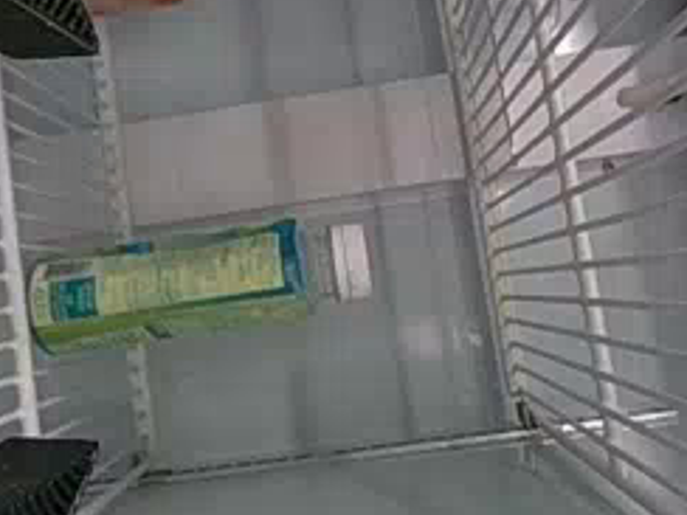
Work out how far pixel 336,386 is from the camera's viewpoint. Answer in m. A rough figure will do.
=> 0.49 m
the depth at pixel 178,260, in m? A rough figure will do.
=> 0.31 m
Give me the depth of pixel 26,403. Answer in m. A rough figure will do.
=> 0.30 m
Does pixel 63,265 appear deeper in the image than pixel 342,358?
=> no
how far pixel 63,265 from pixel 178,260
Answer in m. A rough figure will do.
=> 0.06 m
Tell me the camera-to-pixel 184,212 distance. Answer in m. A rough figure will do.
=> 0.48 m
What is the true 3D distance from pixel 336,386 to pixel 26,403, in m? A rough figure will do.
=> 0.25 m
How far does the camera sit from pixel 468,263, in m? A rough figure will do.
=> 0.49 m
